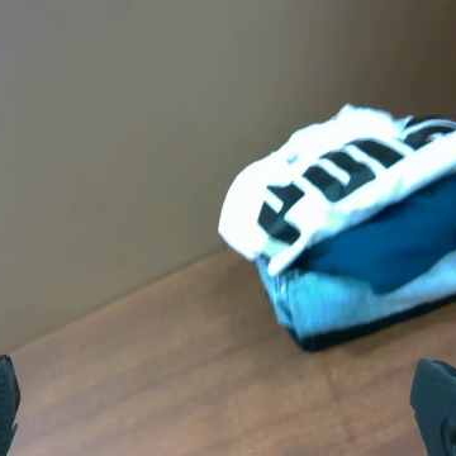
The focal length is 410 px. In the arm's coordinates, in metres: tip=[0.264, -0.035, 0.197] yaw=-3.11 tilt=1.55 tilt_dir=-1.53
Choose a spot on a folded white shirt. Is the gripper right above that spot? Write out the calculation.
Folded white shirt: at (355, 158)
Going straight down, the gripper lands: below the image
Offset right in the image ≈ 0.092 m
Offset up in the image ≈ 0.285 m
Image right, in the arm's axes = (cos(yaw), sin(yaw)) = (cos(-3.11), sin(-3.11)) = (-1.000, -0.032)
Image up, in the arm's axes = (-sin(yaw), cos(yaw)) = (0.032, -1.000)
Move = offset right * image right + offset up * image up = 0.092 * (-1.000, -0.032) + 0.285 * (0.032, -1.000) = (-0.083, -0.288) m
New position = tip + move = (0.264, -0.035) + (-0.083, -0.288) = (0.181, -0.323) m
Length of the move = sqrt((-0.083)^2 + (-0.288)^2) = 0.300 m
Lined up (within 0.02 m)? 0.300 >= 0.02, so no
